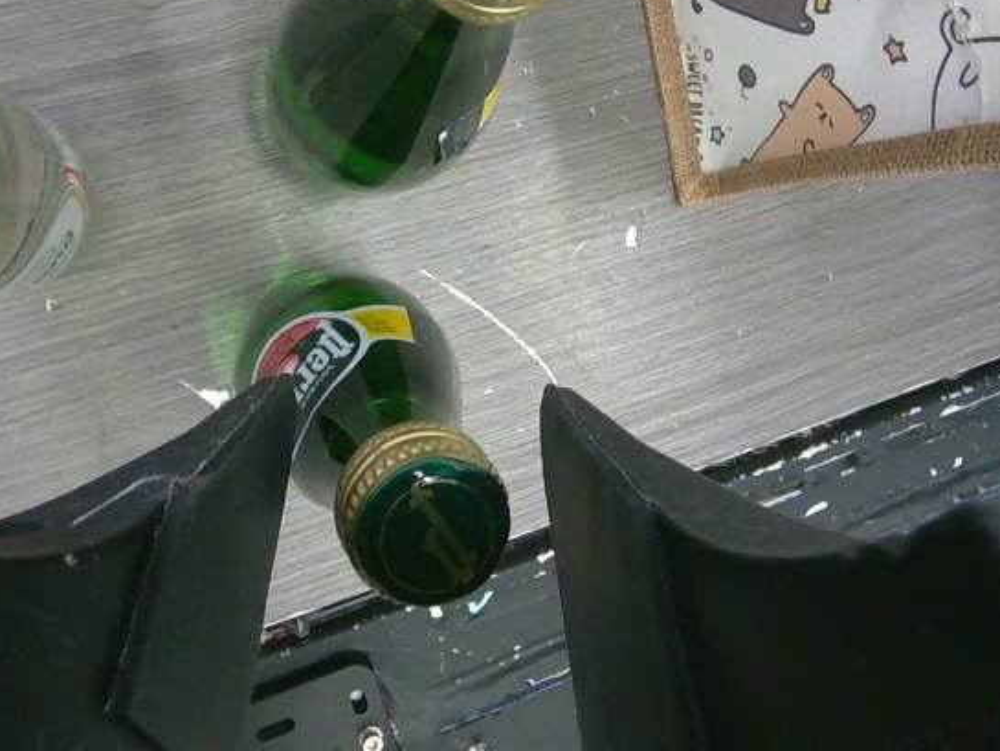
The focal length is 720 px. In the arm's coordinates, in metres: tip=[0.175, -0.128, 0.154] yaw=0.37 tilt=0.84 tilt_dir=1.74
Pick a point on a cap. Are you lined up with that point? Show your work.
Cap: pixel (422, 520)
Going straight down, the gripper lands at: (415, 395)
Gap right in the image ≈ -0.008 m
Gap up in the image ≈ -0.012 m
Image right, in the arm's axes = (cos(yaw), sin(yaw)) = (cos(0.37), sin(0.37)) = (0.932, 0.362)
Image up, in the arm's axes = (-sin(yaw), cos(yaw)) = (-0.362, 0.932)
Move = gap right * image right + gap up * image up = -0.008 * (0.932, 0.362) + (-0.012) * (-0.362, 0.932) = (-0.003, -0.014) m
Target = tip + move = (0.175, -0.128) + (-0.003, -0.014) = (0.172, -0.142) m
Distance to move = sqrt((-0.003)^2 + (-0.014)^2) = 0.014 m
Lined up (within 0.02 m)? 0.014 < 0.02, so yes
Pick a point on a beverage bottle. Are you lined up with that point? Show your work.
Beverage bottle: pixel (391, 44)
Going straight down, the gripper lands at: (415, 395)
Gap right in the image ≈ -0.005 m
Gap up in the image ≈ 0.073 m
Image right, in the arm's axes = (cos(yaw), sin(yaw)) = (cos(0.37), sin(0.37)) = (0.932, 0.362)
Image up, in the arm's axes = (-sin(yaw), cos(yaw)) = (-0.362, 0.932)
Move = gap right * image right + gap up * image up = -0.005 * (0.932, 0.362) + 0.073 * (-0.362, 0.932) = (-0.031, 0.066) m
Target = tip + move = (0.175, -0.128) + (-0.031, 0.066) = (0.144, -0.062) m
Distance to move = sqrt((-0.031)^2 + 0.066^2) = 0.073 m
Lined up (within 0.02 m)? 0.073 >= 0.02, so no
